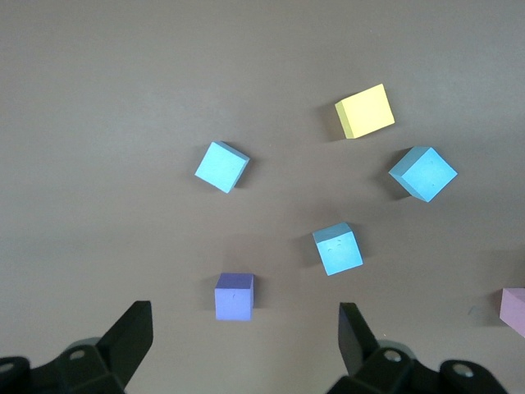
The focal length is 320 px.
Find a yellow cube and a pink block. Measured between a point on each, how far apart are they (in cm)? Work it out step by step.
Yellow cube: pixel (365, 112), depth ≈ 46.4 cm
Pink block: pixel (513, 300), depth ≈ 54.5 cm
Difference across the image ≈ 41.2 cm
Depth difference = 54.5 − 46.4 = 8.1 cm
Distance = √(difference across the image² + depth difference²) = √(41.2² + 8.1²) = 42.0 cm
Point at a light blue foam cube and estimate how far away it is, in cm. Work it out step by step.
Position in the image: (336, 242)
Opposite edges: (330, 227), (344, 269)
Size in pixels = √((344 − 330)² + (269 − 227)²) = 44 px
True size ≈ 7.3 cm
Distance = focal length × true size / size in pixels = 320 × 7.3 / 44 = 53.1 cm
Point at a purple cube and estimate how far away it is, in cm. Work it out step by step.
Position in the image: (234, 289)
Opposite edges: (234, 273), (234, 319)
Size in pixels = 319 − 273 = 46 px
True size ≈ 7.9 cm
Distance = focal length × true size / size in pixels = 320 × 7.9 / 46 = 55.0 cm
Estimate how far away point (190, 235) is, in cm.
58.1
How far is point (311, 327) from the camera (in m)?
0.606
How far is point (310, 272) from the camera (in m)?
0.583
